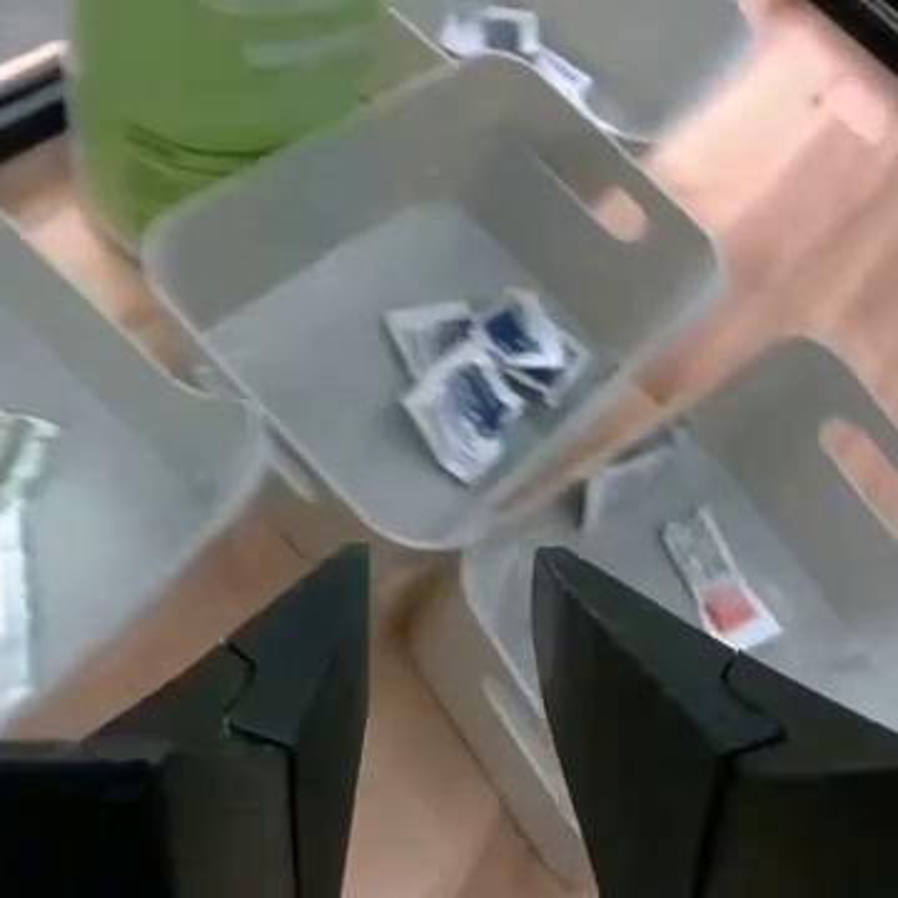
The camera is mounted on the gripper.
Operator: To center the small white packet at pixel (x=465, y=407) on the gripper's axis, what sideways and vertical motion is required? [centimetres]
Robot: Right by 2.3 cm; down by 4.1 cm.
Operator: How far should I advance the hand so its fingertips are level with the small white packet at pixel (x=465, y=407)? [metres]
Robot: 0.228 m.
